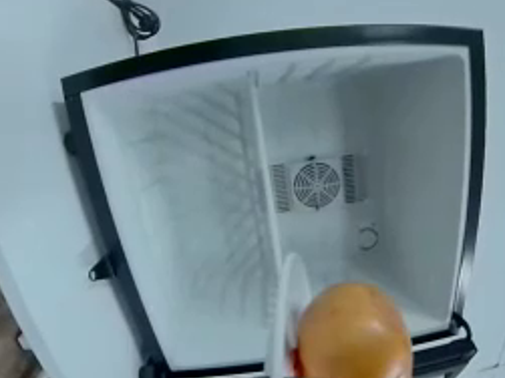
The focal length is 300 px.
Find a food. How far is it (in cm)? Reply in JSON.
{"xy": [355, 344], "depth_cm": 14.2}
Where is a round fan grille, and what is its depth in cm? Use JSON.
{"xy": [314, 179], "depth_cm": 51.7}
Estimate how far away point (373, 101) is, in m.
0.479
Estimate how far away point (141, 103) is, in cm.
33.7
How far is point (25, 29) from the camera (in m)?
0.218
